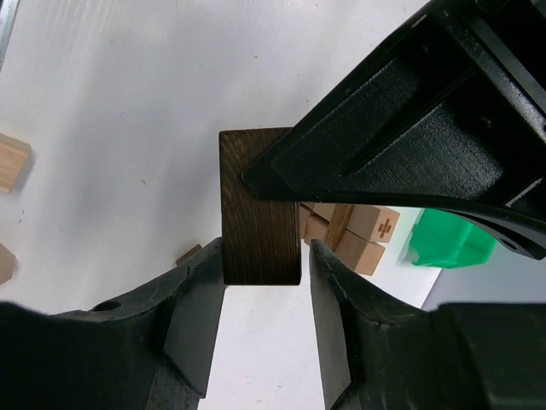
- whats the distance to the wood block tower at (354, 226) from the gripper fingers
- Approximately 17.2 cm.
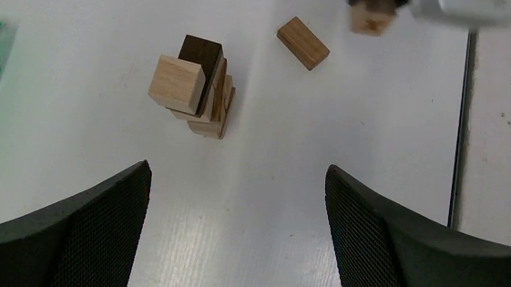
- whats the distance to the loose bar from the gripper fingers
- Approximately 29.4 cm.
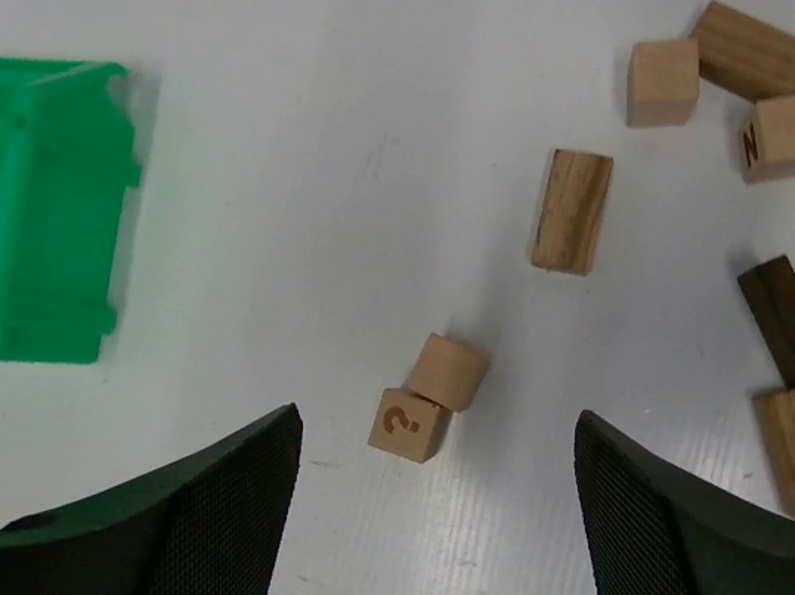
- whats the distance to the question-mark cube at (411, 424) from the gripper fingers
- Approximately 13.6 cm.
